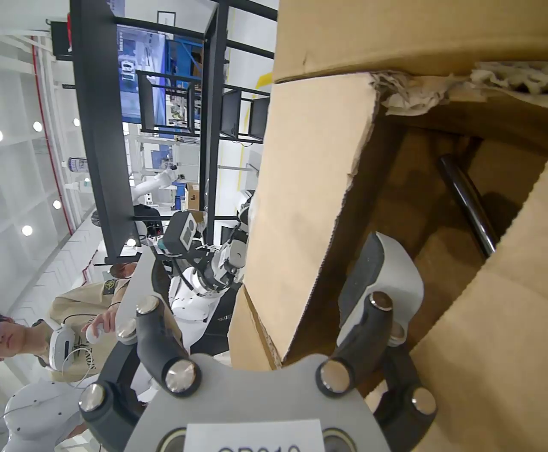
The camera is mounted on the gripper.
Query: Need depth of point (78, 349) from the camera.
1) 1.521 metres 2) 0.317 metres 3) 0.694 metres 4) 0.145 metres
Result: 3
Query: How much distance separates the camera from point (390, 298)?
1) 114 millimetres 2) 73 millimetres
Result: 2
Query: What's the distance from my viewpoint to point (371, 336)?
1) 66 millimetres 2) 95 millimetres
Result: 1
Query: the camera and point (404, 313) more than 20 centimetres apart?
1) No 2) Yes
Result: 1
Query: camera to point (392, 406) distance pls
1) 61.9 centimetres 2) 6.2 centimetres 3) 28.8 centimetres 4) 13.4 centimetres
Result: 2
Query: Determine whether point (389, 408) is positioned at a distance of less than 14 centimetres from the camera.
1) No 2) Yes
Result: 2
